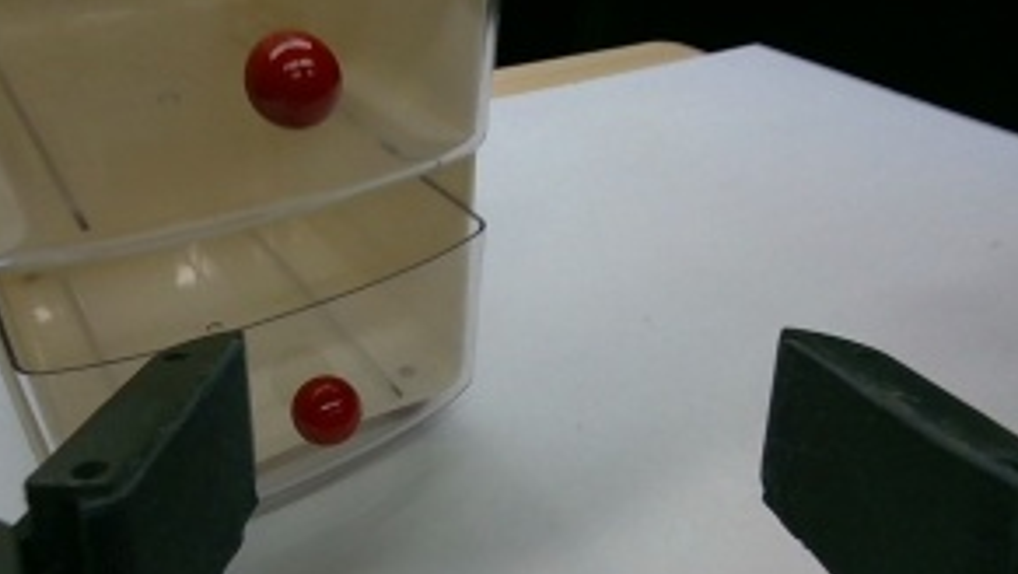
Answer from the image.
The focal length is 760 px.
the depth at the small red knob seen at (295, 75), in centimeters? 13.0
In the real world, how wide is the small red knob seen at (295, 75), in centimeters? 1.6
